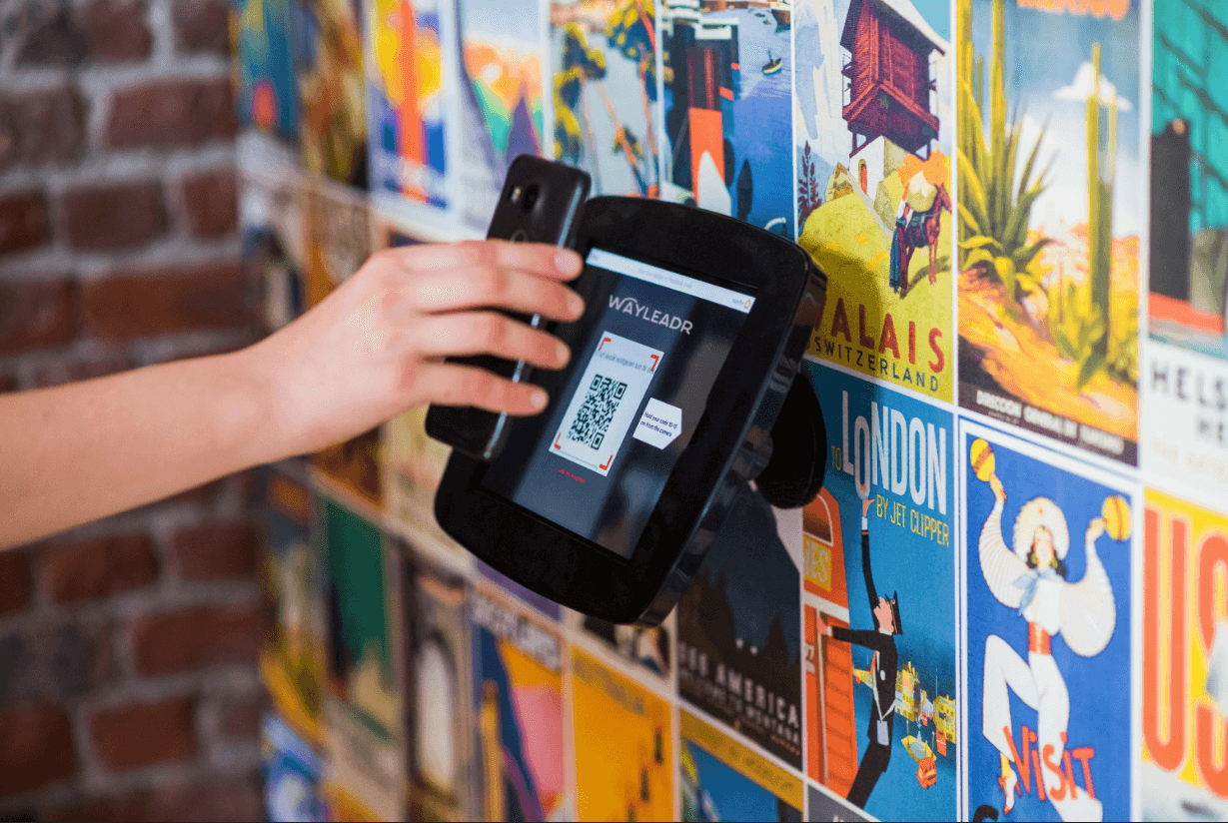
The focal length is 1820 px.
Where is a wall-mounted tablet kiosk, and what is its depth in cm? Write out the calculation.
Pixel: (652, 414)
Edges: (542, 591), (762, 234)
Apparent size = sqrt((762 - 542)^2 + (591 - 234)^2) = 419 px
Actual size: about 19.5 cm
Distance = focal length * actual size / apparent size = 1820 * 19.5 / 419 = 84.7 cm
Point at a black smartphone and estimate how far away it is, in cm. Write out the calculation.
Pixel: (520, 221)
Edges: (463, 452), (554, 162)
Apparent size = sqrt((554 - 463)^2 + (452 - 162)^2) = 304 px
Actual size: about 15.3 cm
Distance = focal length * actual size / apparent size = 1820 * 15.3 / 304 = 91.6 cm
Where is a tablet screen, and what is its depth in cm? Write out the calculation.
Pixel: (622, 401)
Edges: (557, 523), (691, 273)
Apparent size = sqrt((691 - 557)^2 + (523 - 273)^2) = 284 px
Actual size: about 13.4 cm
Distance = focal length * actual size / apparent size = 1820 * 13.4 / 284 = 85.9 cm
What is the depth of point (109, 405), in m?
0.959
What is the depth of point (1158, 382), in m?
0.719
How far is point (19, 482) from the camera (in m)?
0.944
